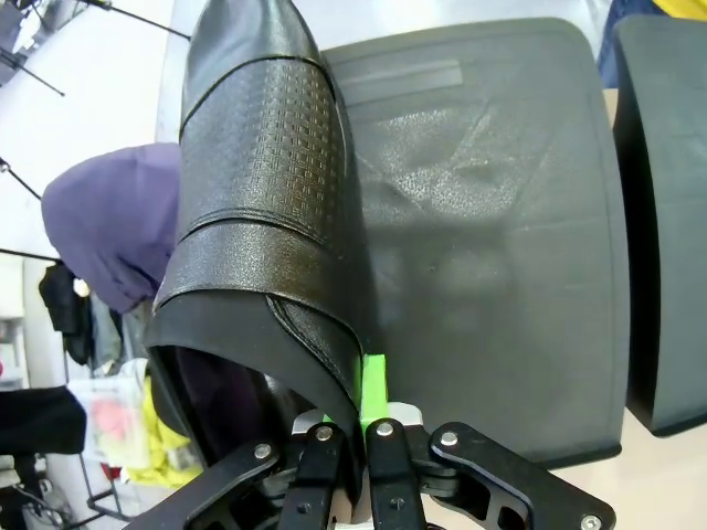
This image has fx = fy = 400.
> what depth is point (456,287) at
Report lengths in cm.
19.5 cm
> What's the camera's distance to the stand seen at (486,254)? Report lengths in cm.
19.0 cm
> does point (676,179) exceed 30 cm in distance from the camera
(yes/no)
No
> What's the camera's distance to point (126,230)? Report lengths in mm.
635 mm
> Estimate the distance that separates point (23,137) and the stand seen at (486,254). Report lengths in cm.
287.5 cm
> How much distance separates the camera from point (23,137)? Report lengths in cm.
182.3 cm
